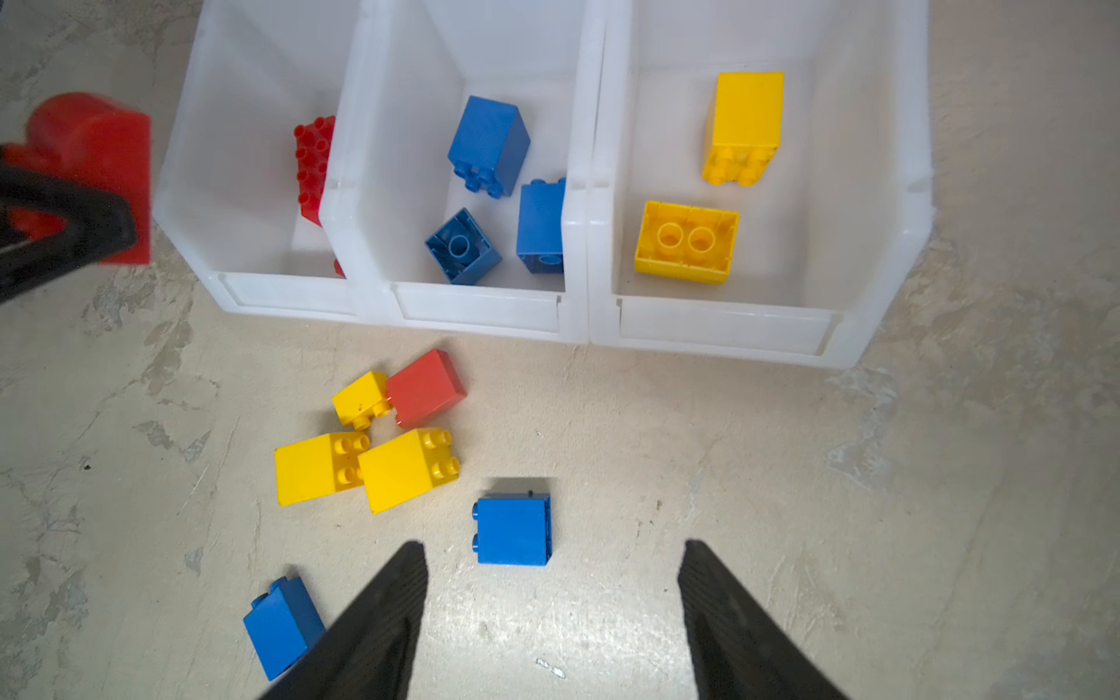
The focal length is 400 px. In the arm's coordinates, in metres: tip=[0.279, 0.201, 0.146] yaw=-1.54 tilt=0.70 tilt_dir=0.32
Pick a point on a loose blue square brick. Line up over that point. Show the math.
Loose blue square brick: at (512, 529)
Spot straight below the gripper: (604, 489)
Gap right in the image ≈ -0.049 m
Gap up in the image ≈ -0.019 m
Image right, in the arm's axes = (cos(yaw), sin(yaw)) = (cos(-1.54), sin(-1.54)) = (0.031, -1.000)
Image up, in the arm's axes = (-sin(yaw), cos(yaw)) = (1.000, 0.031)
Move = gap right · image right + gap up · image up = -0.049 · (0.031, -1.000) + (-0.019) · (1.000, 0.031) = (-0.021, 0.048) m
Target = tip + move = (0.279, 0.201) + (-0.021, 0.048) = (0.258, 0.249) m
Length of the move = √((-0.021)² + 0.048²) = 0.052 m
Lined up before moving (within 0.02 m)? 0.052 ≥ 0.02, so no
